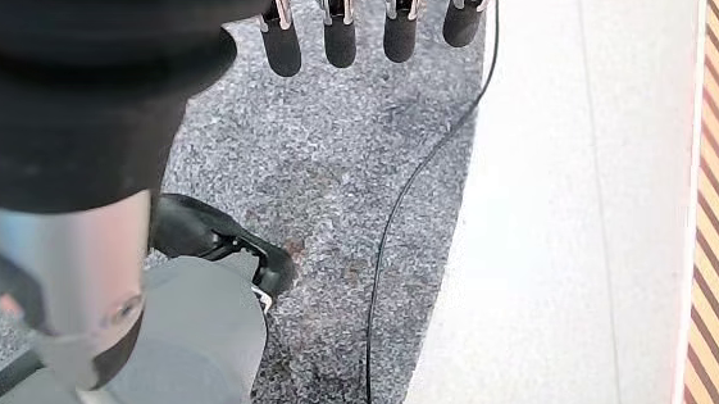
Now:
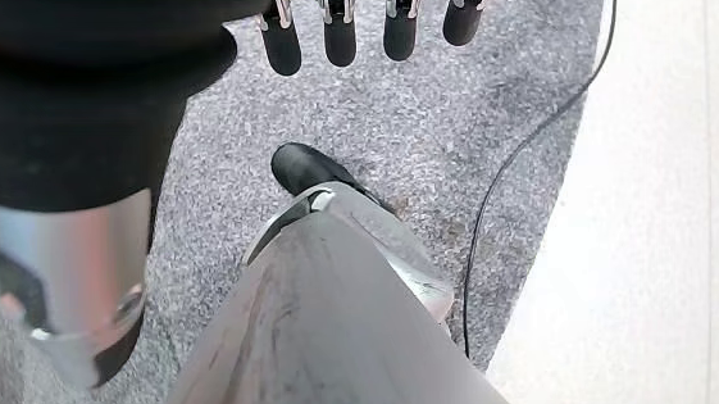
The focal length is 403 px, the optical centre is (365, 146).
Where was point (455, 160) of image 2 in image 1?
[352, 192]
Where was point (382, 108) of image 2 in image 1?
[268, 143]
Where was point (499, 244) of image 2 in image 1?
[403, 275]
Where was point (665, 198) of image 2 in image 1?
[560, 205]
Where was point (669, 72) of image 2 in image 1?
[553, 81]
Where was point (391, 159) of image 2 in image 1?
[282, 199]
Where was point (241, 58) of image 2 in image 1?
hidden
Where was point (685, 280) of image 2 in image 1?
[585, 283]
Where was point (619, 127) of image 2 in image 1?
[511, 140]
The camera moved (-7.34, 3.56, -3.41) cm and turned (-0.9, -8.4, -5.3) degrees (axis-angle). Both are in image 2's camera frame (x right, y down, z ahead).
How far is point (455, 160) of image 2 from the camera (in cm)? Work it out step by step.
In image 1: (352, 192)
Lens distortion: small
With the camera's turn undone = (352, 192) rotated by (0.9, 8.4, 5.3) degrees = (407, 187)
Parallax in x = 407 - 455 = -48 px
Pixels from centre = 407 - 365 = 42 px
Depth = (focal length * move right - pixels from centre * move ahead) / parallax = (403 * (-7.34) - 42 * (-3.41)) / (-48) = (-2958.02 - (-143.22)) / (-48) = -2814.8 / (-48) = 58.6 cm
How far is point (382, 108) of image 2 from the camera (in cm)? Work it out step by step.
In image 1: (268, 143)
Lens distortion: small
With the camera's turn undone = (268, 143) rotated by (0.9, 8.4, 5.3) degrees = (330, 131)
Parallax in x = 330 - 382 = -52 px
Pixels from centre = 330 - 365 = -35 px
Depth = (focal length * move right - pixels from centre * move ahead) / parallax = (403 * (-7.34) - (-35) * (-3.41)) / (-52) = (-2958.02 - 119.35) / (-52) = -3077.37 / (-52) = 59.2 cm
